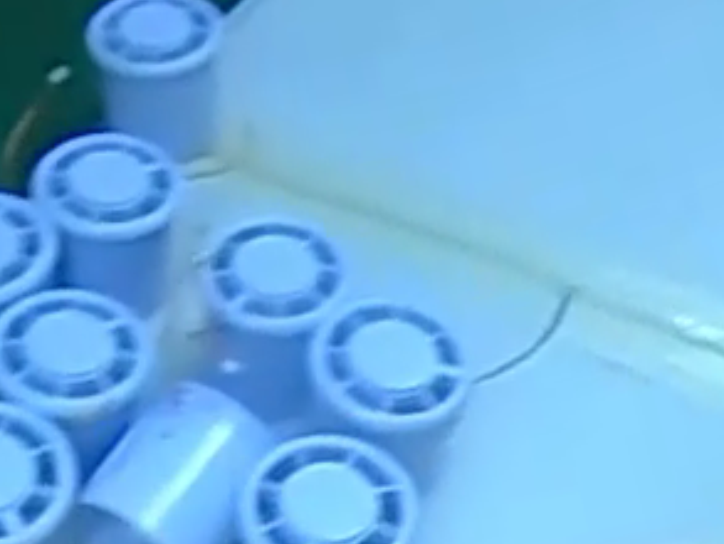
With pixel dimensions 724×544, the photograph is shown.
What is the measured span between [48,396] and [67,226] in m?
0.082

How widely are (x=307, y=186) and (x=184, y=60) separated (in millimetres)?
100

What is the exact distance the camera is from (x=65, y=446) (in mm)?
486

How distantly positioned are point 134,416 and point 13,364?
45 mm

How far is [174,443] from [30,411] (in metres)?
0.048

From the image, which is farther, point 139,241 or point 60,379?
point 139,241

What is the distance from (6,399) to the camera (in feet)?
1.612

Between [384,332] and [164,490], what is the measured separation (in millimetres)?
95

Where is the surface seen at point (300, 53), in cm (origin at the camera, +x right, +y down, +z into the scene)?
(-3.0, -10.5, 72.3)

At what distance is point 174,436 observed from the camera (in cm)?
49.7

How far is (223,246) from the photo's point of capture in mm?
560

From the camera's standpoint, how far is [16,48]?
1363 millimetres

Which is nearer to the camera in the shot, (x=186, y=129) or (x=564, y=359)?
(x=564, y=359)

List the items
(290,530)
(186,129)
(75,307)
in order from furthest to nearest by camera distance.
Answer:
1. (186,129)
2. (75,307)
3. (290,530)

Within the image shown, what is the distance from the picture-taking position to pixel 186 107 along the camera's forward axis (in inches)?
25.57

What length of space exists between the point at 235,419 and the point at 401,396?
5.6cm

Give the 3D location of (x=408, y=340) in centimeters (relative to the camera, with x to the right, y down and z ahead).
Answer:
(1.6, 2.4, 52.7)

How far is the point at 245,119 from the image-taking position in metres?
0.676

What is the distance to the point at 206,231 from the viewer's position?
0.569m

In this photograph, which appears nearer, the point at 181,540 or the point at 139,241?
the point at 181,540

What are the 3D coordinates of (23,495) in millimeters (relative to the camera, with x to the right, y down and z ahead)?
(-107, 71, 471)

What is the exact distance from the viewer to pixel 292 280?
0.555 m

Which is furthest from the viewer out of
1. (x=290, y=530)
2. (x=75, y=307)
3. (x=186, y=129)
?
(x=186, y=129)
